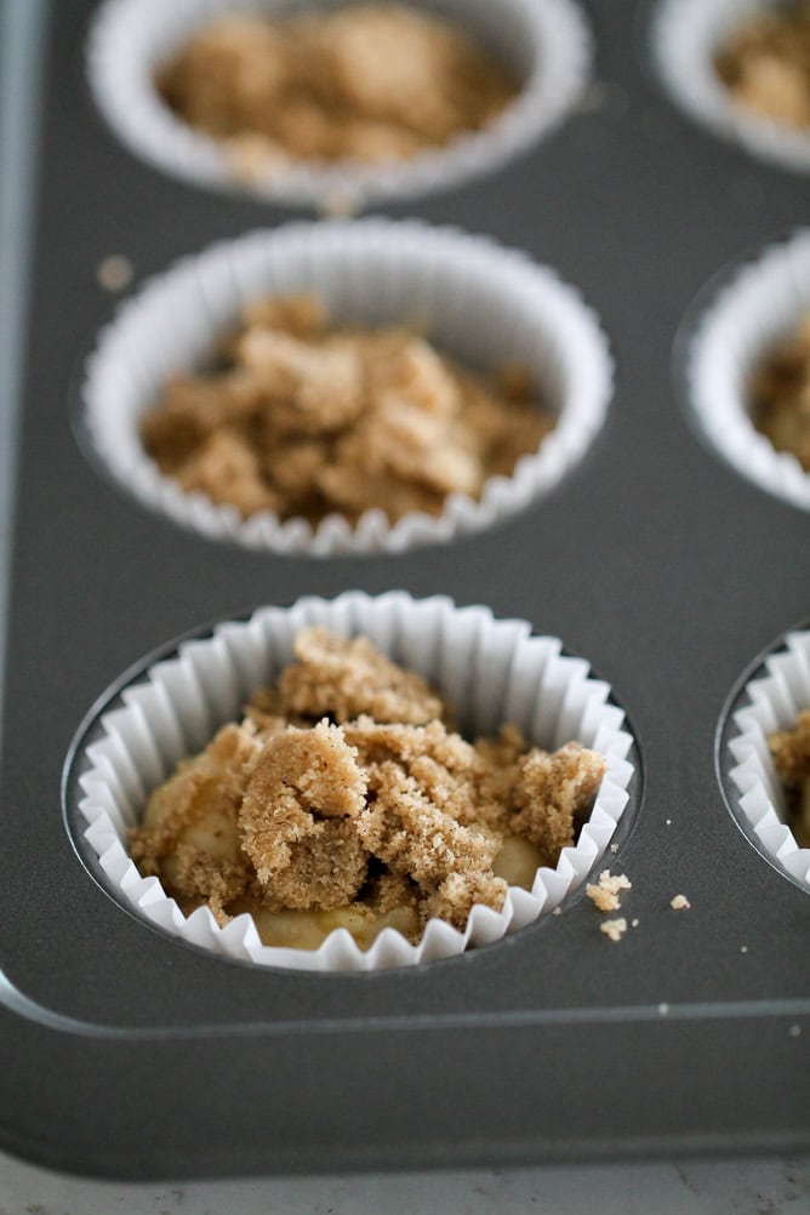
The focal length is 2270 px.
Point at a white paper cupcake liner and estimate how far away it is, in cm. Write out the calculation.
Location: (405, 635)
Edges: (79, 781), (623, 718)
Apparent span = √((623 - 79)² + (781 - 718)²) = 548 px
Actual span ≈ 6.7 cm
Depth = focal length × actual span / apparent span = 2270 × 6.7 / 548 = 27.8 cm
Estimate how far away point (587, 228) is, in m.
0.340
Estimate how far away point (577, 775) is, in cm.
26.0
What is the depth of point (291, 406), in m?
0.316
